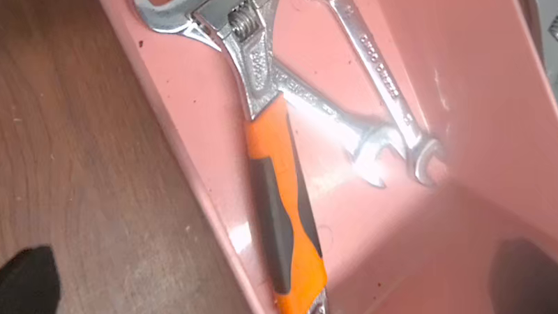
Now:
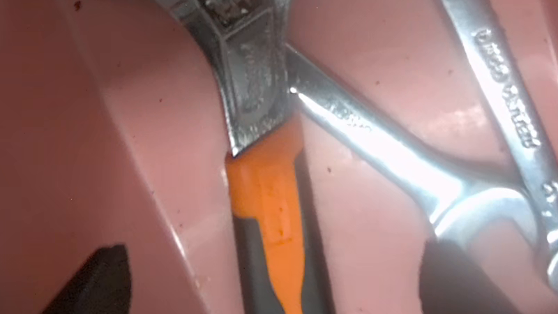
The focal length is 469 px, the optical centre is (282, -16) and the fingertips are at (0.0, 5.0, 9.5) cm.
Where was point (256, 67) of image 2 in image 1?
[259, 64]
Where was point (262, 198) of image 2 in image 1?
[272, 143]
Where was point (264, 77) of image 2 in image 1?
[263, 70]
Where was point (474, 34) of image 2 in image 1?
[359, 38]
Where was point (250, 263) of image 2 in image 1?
[266, 187]
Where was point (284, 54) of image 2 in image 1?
[271, 57]
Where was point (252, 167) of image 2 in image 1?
[264, 124]
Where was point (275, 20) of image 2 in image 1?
[265, 37]
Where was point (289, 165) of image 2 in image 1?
[283, 122]
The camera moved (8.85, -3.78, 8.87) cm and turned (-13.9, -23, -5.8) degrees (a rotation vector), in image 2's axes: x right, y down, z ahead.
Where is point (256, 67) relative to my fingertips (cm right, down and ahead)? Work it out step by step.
Same point in image 1: (259, 64)
Lens distortion: small
With the camera's turn undone = (259, 64) rotated by (13.9, 23, 5.8) degrees = (452, -43)
Shift in x = 452 − 256 = 196 px
Pixels from centre = 452 − 282 = 170 px
Depth = (focal length × move right − pixels from centre × move ahead) / shift = (469 × 8.85 − 170 × 8.87) / 196 = (4150.65 − 1507.9) / 196 = 2642.75 / 196 = 13.5 cm
Right of the camera ≈ -0.8 cm
Down from the camera ≈ 2.2 cm
Offset = (right, down, depth) − fingertips = (-0.8, 2.2, 13.5) − (0.0, 5.0, 9.5) = (-0.8, -2.8, 4.0) cm
Between the fingers? no
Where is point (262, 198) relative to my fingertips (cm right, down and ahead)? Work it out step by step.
Same point in image 1: (272, 143)
Lens distortion: small
With the camera's turn undone = (272, 143) rotated by (13.9, 23, 5.8) degrees = (454, 37)
Shift in x = 454 − 262 = 192 px
Pixels from centre = 454 − 282 = 172 px
Depth = (focal length × move right − pixels from centre × move ahead) / shift = (469 × 8.85 − 172 × 8.87) / 192 = (4150.65 − 1525.64) / 192 = 2625.01 / 192 = 13.7 cm
Right of the camera ≈ -0.6 cm
Down from the camera ≈ 5.8 cm
Offset = (right, down, depth) − fingertips = (-0.6, 5.8, 13.7) − (0.0, 5.0, 9.5) = (-0.6, 0.8, 4.2) cm
Between the fingers? no
